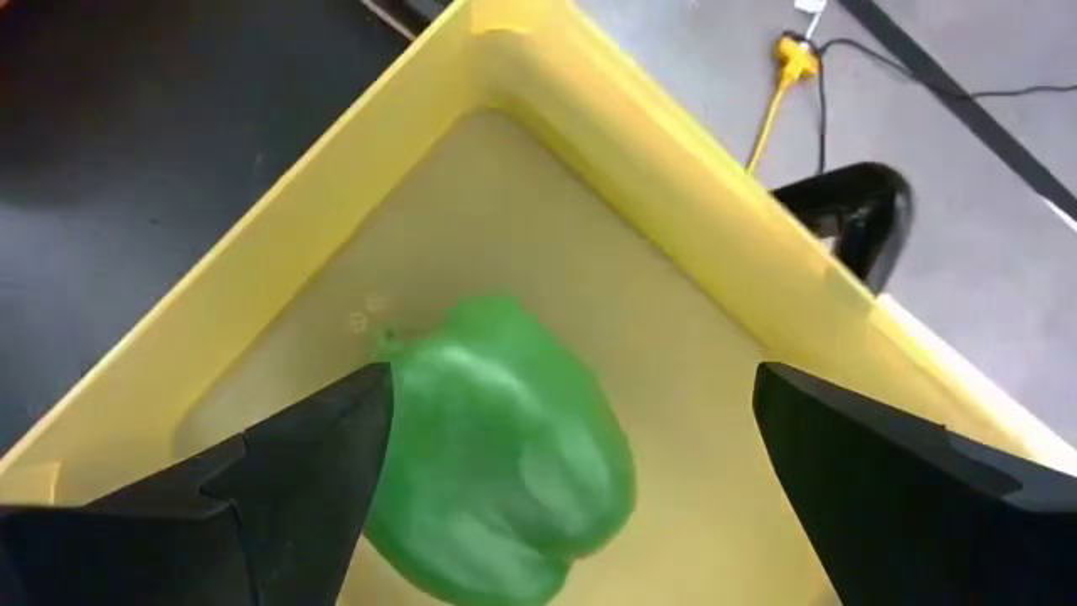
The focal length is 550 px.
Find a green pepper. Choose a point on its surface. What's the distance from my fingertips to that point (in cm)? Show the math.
Where the fingertips would meet: at (589, 392), depth ~ 10.9 cm
Green pepper: at (507, 487), depth ~ 12.9 cm
Ahead = object depth - fingertip depth = 12.9 - 10.9 = 2.0 cm
Right of the fingertips ~ -1.7 cm
Down from the fingertips ~ 2.6 cm
Straight-line distance = sqrt(ahead**2 + right**2 + down**2) = sqrt(2.0**2 + (-1.7)**2 + 2.6**2) = 3.7 cm
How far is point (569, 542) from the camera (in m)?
0.137
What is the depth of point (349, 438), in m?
0.085
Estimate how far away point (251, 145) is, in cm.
18.9
